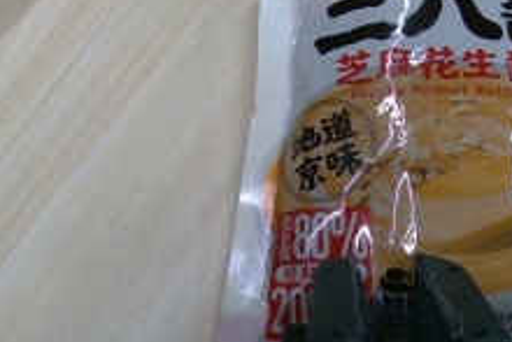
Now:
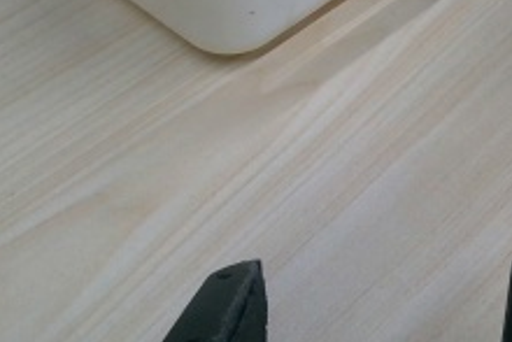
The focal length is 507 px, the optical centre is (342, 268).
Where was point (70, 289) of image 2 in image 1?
out of view
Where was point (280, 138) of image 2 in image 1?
out of view
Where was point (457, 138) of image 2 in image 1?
[133, 151]
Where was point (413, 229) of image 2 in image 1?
[74, 309]
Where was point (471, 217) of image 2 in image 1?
[154, 272]
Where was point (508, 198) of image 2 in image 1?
[204, 231]
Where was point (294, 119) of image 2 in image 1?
out of view
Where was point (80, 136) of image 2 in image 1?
out of view
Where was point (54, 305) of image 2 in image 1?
out of view
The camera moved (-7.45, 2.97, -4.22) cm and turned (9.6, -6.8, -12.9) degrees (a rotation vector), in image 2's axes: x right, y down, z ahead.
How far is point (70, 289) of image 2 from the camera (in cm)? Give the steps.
Match in image 1: out of view, so can't triangulate
Depth by eye ≈ 15.7 cm
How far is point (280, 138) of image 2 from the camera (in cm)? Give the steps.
Match in image 1: out of view, so can't triangulate
Depth by eye ≈ 18.4 cm
